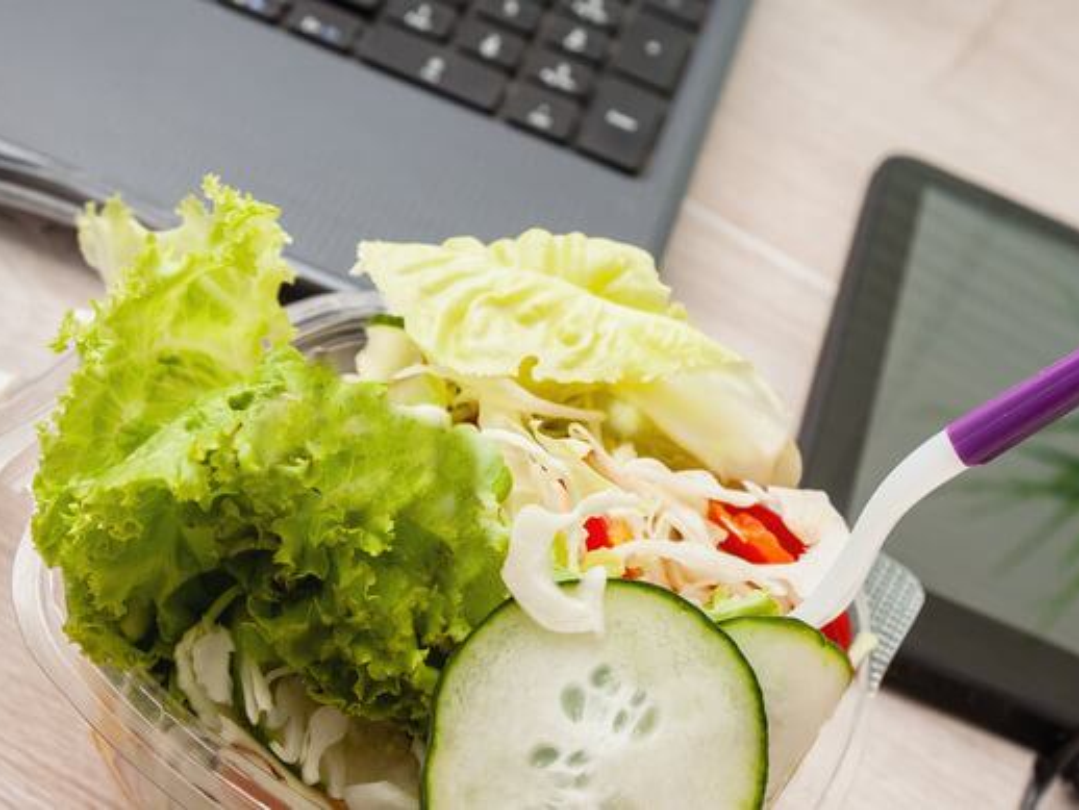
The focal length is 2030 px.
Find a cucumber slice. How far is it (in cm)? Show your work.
Position in the image: (792, 684)
Endpoints: (782, 617), (794, 773)
Span in the image = √((794 - 782)² + (773 - 617)²) = 156 px
Real span ≈ 3.1 cm
Distance = focal length × real span / span in the image = 2030 × 3.1 / 156 = 40.3 cm
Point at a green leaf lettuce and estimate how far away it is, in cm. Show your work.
Position in the image: (255, 477)
Endpoints: (84, 219), (430, 690)
Span in the image = √((430 - 84)² + (690 - 219)²) = 584 px
Real span ≈ 11.3 cm
Distance = focal length × real span / span in the image = 2030 × 11.3 / 584 = 39.3 cm
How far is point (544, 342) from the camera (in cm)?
45.5
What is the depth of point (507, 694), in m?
0.38
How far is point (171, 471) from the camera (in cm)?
37.3
